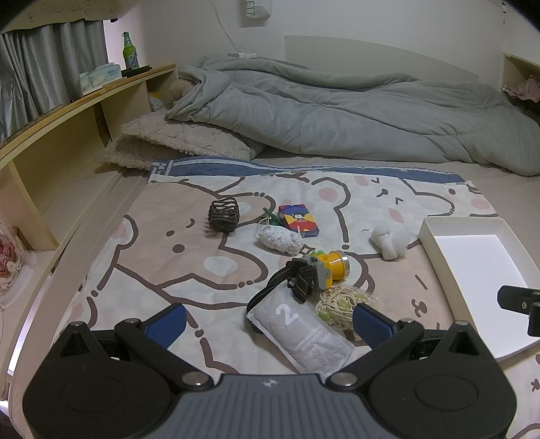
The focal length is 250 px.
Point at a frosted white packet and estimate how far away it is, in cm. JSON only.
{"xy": [314, 348], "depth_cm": 29.3}
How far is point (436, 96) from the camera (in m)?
0.799
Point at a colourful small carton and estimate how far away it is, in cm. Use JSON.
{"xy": [297, 217], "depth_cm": 51.5}
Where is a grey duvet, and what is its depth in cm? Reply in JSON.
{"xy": [293, 108], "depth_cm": 72.6}
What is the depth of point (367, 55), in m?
0.905
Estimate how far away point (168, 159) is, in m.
0.667
